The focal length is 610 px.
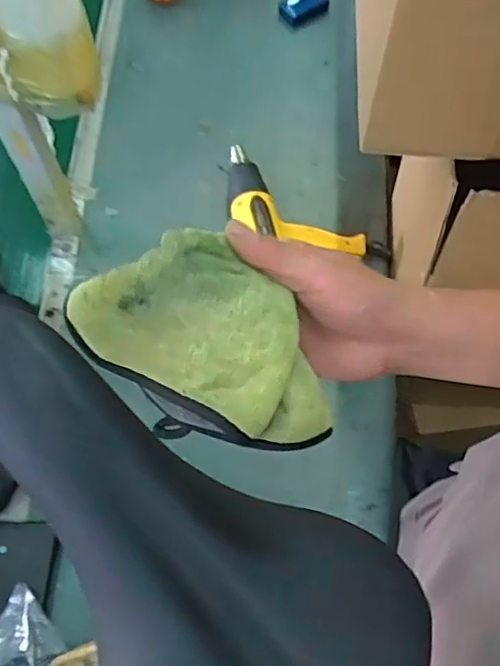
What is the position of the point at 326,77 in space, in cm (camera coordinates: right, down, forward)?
(15.8, -50.5, 125.3)

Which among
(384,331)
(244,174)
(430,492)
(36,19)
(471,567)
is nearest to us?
(471,567)

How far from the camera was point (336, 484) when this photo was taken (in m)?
0.805

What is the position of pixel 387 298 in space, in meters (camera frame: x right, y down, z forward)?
(0.090, -0.021, 0.393)

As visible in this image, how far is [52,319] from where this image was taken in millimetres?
939

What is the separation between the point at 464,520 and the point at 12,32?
690 millimetres

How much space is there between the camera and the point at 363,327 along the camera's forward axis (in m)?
0.396

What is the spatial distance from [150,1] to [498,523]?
49.98 inches

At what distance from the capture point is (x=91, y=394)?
260 mm

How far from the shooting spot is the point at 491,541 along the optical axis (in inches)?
13.47

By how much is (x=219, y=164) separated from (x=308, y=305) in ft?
2.559

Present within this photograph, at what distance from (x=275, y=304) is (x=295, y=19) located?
1094 millimetres

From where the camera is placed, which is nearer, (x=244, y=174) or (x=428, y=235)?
(x=428, y=235)

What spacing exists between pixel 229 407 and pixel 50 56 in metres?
0.569

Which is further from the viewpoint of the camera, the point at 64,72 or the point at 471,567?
the point at 64,72

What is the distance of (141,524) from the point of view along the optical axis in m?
0.249

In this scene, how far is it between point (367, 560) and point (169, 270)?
198 millimetres

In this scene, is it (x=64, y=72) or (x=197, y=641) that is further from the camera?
(x=64, y=72)

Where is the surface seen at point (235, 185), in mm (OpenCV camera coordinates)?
(-20, -232, 1005)

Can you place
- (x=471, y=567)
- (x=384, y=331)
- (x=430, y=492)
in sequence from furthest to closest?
(x=430, y=492) > (x=384, y=331) > (x=471, y=567)

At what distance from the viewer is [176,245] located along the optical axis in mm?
369

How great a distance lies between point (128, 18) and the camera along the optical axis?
127.3 cm

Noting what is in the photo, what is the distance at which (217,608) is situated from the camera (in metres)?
0.254
